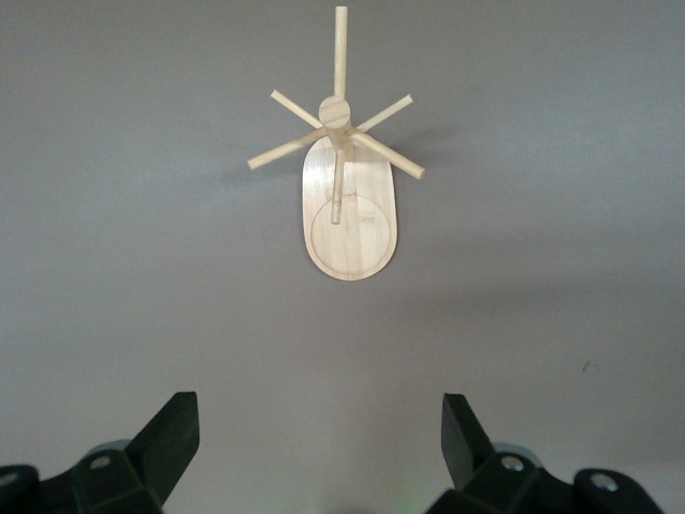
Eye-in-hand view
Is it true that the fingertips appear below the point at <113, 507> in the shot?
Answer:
no
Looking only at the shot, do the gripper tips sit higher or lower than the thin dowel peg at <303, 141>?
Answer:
lower
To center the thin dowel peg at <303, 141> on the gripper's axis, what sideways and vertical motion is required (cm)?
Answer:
left by 2.8 centimetres and up by 15.1 centimetres
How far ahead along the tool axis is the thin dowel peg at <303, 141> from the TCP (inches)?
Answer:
approx. 8.7 inches
